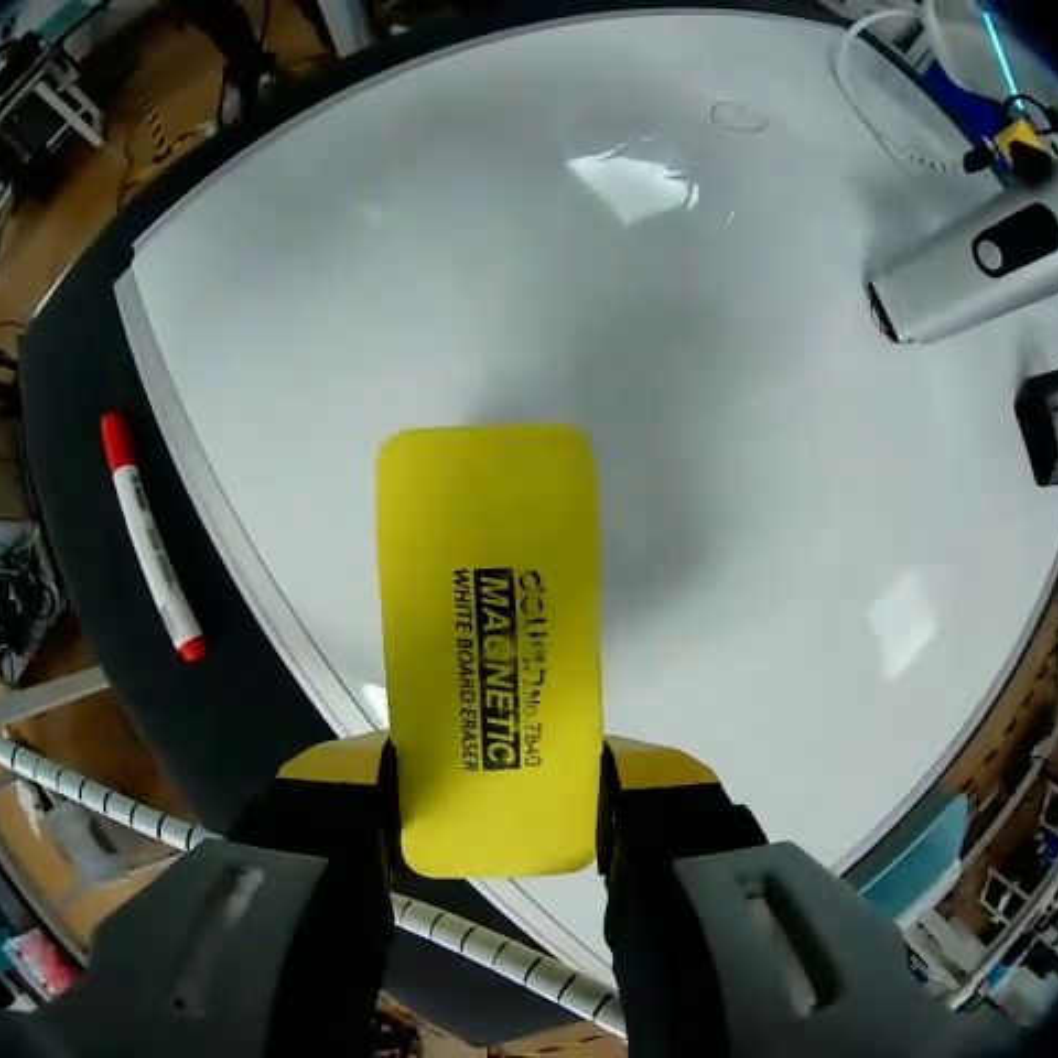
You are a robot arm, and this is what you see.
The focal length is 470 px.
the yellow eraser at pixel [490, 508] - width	4 cm
